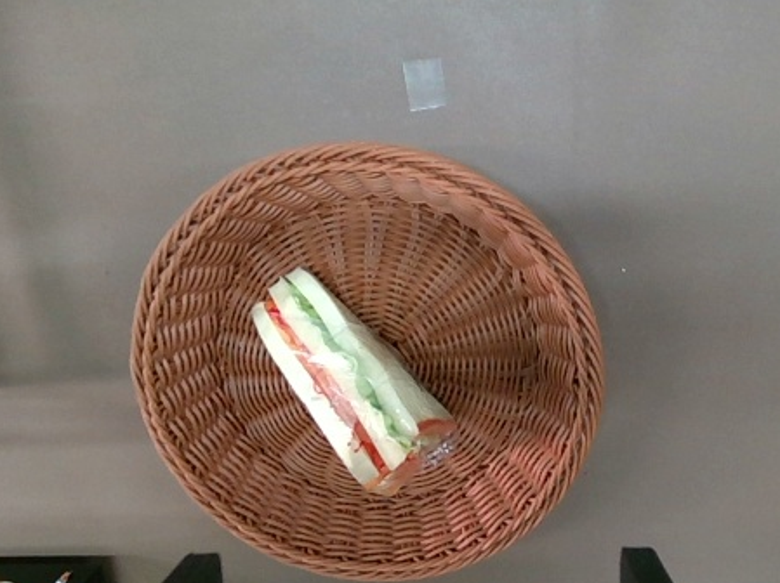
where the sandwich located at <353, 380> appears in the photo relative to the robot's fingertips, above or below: above
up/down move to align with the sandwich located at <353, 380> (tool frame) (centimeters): down: 2.0
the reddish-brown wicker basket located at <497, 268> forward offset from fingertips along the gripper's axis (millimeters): 290
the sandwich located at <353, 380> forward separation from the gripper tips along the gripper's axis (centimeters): 21.3
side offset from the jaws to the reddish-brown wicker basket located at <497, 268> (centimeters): right: 3.4
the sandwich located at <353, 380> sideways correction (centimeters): left: 5.0
